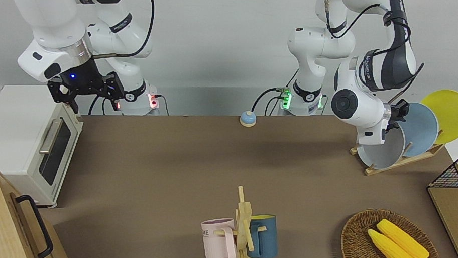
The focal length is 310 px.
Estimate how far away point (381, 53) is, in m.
0.722
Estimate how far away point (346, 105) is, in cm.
74.8
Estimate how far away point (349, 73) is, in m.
0.767
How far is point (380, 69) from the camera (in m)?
0.718
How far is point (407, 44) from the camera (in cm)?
70.9
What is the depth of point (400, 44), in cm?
70.0
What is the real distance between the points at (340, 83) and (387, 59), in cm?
11.3
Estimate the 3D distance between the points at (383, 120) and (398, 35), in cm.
21.1
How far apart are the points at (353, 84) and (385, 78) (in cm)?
6.9
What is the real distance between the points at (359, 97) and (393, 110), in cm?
20.4
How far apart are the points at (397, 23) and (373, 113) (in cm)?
20.9
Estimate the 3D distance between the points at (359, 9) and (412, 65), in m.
0.224
